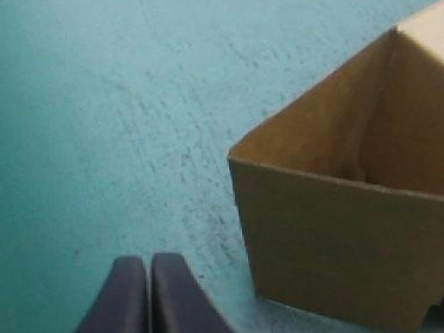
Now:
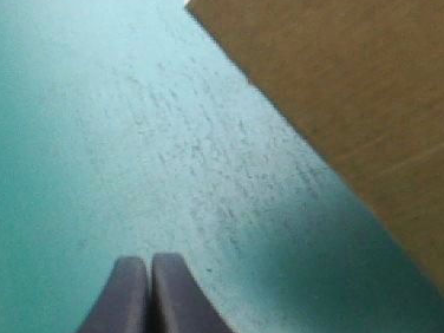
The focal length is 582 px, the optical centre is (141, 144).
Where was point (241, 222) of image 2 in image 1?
[231, 229]
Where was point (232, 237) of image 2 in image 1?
[222, 244]
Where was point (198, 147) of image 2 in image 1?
[188, 155]
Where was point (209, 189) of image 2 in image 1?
[199, 197]
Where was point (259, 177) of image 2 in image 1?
hidden
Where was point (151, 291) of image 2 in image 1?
on the gripper
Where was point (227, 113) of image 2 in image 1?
[215, 121]
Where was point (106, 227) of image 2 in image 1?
[100, 235]
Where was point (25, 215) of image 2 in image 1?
[19, 223]
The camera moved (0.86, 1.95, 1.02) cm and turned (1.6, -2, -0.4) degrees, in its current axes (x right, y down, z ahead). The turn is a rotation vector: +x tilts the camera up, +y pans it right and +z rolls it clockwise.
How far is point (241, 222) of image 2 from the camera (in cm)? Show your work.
In image 1: (231, 229)
Lens distortion: small
With the camera's turn undone = (231, 229) rotated by (-1.6, 2, 0.4) degrees = (252, 247)
Disparity in y = 247 - 222 = 25 px
Pixels from centre = 247 - 144 = 103 px
Depth = (focal length · move down - pixels from centre · move ahead) / disparity = (582 · 1.95 - 103 · 1.02) / 25 = (1134.9 - 105.06) / 25 = 1029.84 / 25 = 41.2 cm
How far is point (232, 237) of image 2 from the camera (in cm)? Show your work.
In image 1: (222, 244)
Lens distortion: small
With the camera's turn undone = (222, 244) rotated by (-1.6, 2, 0.4) degrees = (243, 262)
Disparity in y = 262 - 237 = 25 px
Pixels from centre = 262 - 144 = 118 px
Depth = (focal length · move down - pixels from centre · move ahead) / disparity = (582 · 1.95 - 118 · 1.02) / 25 = (1134.9 - 120.36) / 25 = 1014.54 / 25 = 40.6 cm
